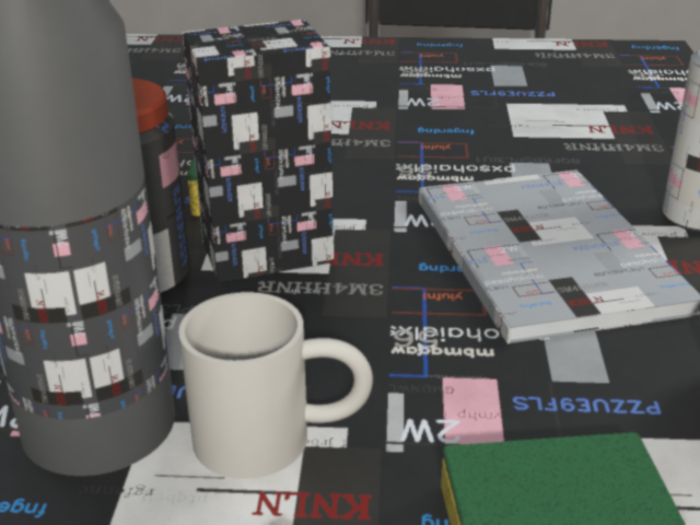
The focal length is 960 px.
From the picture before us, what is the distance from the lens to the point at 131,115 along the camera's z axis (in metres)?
0.454

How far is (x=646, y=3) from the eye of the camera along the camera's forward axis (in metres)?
2.757

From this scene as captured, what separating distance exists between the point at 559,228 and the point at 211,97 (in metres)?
0.282

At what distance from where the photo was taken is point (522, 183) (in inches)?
31.05

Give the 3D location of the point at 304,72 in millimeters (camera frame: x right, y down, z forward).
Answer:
(-30, -124, 625)

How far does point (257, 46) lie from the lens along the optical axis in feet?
2.035

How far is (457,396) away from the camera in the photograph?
1.890 feet

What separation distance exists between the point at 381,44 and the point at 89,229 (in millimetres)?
737

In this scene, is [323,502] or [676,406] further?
[676,406]

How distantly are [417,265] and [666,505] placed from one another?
288 millimetres

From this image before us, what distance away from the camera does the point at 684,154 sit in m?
0.721

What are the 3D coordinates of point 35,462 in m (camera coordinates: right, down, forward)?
(-0.173, 0.110, 0.528)

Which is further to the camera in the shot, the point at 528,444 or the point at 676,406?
the point at 676,406

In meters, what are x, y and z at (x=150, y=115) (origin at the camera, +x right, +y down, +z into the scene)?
(-0.126, -0.093, 0.607)

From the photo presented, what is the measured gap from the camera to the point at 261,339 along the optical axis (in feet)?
1.788

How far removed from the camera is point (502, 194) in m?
0.772

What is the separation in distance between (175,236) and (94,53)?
0.252 meters

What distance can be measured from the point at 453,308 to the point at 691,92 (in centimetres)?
24.1

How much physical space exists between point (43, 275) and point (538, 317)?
31.9cm

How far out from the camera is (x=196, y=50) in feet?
2.014
